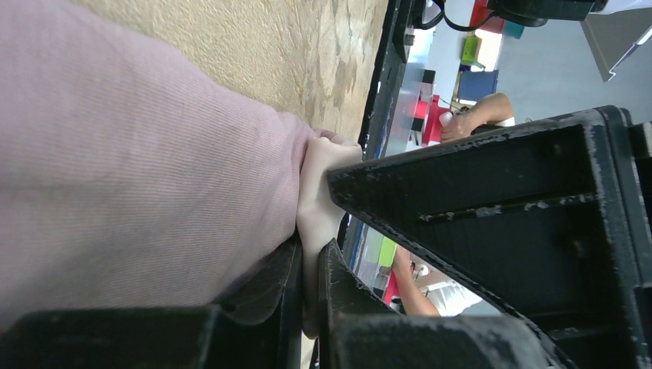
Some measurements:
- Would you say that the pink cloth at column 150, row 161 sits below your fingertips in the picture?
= no
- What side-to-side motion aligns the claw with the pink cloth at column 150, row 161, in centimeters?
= 2.8 left
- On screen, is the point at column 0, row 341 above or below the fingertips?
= below
